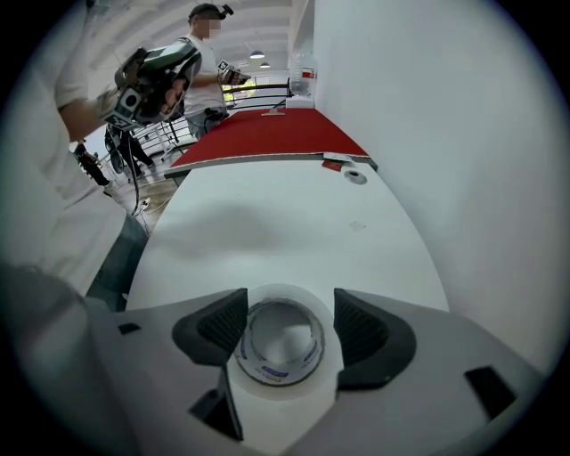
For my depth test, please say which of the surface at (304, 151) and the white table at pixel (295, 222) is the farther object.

the surface at (304, 151)

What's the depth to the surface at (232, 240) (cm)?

23.3cm

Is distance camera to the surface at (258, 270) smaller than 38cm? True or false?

true

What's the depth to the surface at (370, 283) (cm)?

18.2cm

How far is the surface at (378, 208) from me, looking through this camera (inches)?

10.9in

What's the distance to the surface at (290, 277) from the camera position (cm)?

19.4cm

